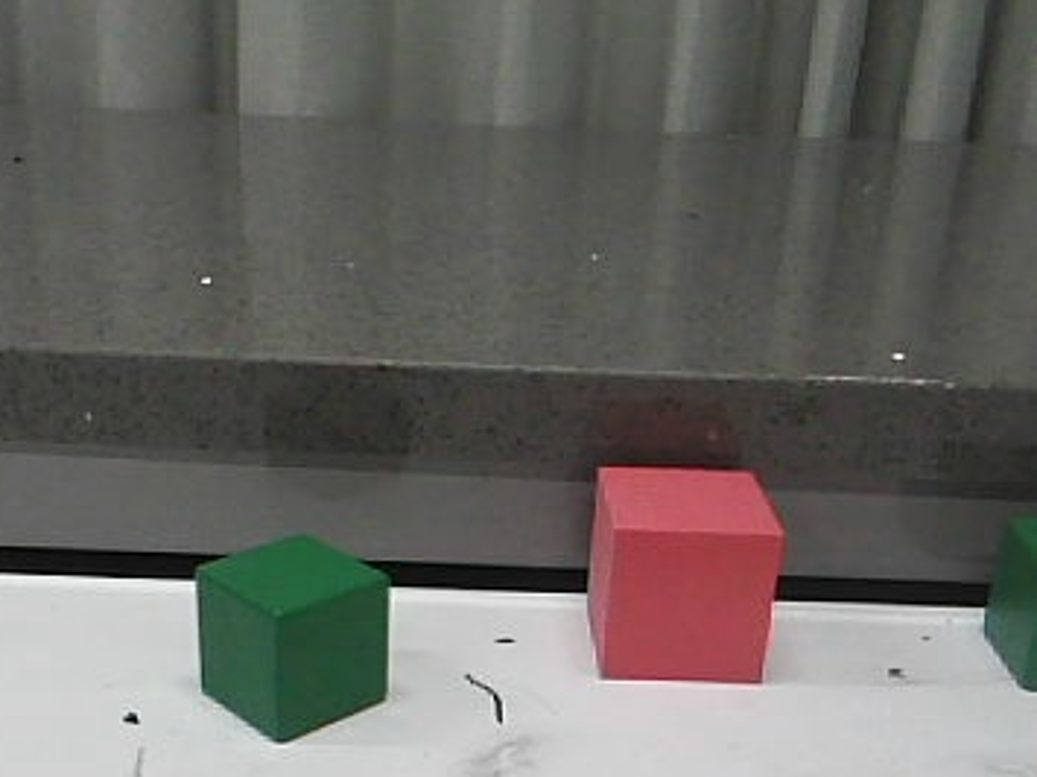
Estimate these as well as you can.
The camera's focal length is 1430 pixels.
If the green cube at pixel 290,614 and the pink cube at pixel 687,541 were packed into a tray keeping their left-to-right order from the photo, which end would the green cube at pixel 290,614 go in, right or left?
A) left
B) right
A

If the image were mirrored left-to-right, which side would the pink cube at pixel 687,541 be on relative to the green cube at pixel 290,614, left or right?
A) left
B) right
A

